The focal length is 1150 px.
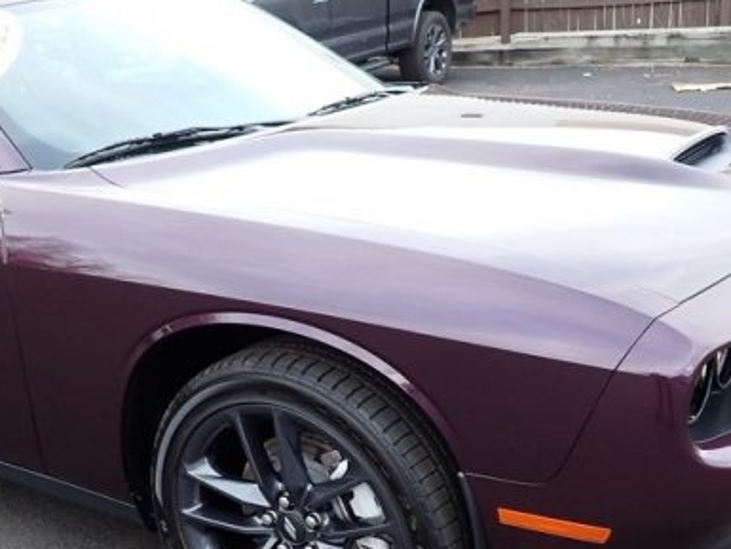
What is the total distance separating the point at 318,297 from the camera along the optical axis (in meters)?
2.32

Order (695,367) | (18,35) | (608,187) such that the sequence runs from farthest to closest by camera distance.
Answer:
1. (18,35)
2. (608,187)
3. (695,367)

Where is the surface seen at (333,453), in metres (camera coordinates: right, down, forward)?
(-0.07, 0.40, 2.56)

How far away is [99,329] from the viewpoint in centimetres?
261

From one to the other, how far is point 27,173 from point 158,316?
0.58 meters

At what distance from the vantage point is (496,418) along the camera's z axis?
2.17 metres

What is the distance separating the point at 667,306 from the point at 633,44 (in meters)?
11.5

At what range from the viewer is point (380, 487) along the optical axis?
2.31 metres

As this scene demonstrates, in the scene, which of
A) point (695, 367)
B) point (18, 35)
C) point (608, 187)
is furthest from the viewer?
point (18, 35)

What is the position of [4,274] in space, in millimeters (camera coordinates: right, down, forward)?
(-877, -1, 2728)

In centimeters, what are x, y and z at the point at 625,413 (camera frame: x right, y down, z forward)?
(44, 24, 205)

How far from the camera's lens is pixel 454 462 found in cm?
227

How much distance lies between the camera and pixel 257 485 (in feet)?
8.36

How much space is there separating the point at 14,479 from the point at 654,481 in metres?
1.73

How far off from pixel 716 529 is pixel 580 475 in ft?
0.89

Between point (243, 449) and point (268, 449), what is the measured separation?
6 cm

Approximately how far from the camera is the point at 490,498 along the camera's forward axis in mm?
2212

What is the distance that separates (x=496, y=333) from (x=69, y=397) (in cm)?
114

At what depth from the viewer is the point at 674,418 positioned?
2049mm

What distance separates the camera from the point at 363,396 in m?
2.31

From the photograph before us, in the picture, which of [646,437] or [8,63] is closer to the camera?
[646,437]

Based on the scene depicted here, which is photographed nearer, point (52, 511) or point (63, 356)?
point (63, 356)

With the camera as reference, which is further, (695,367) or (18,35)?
(18,35)
